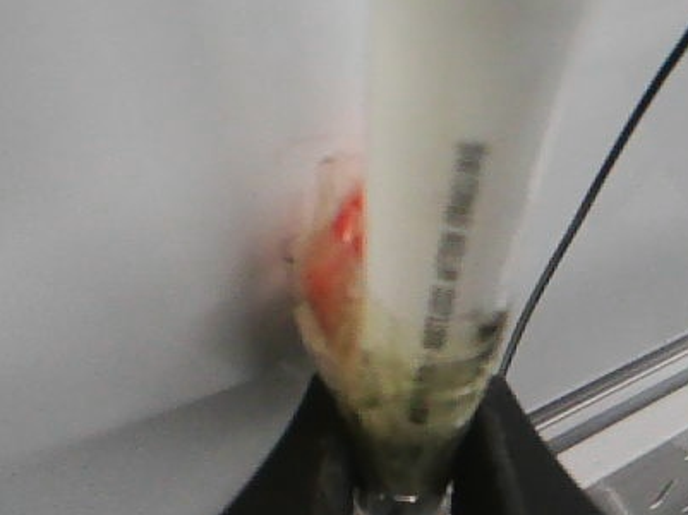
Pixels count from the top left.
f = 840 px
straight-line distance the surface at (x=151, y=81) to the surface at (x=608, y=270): 11.0 cm
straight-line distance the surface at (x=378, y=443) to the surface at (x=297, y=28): 4.7 cm
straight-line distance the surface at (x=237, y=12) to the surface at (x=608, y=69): 6.1 cm
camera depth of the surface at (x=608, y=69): 11.9 cm
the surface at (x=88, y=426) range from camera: 11.6 cm
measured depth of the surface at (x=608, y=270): 16.5 cm
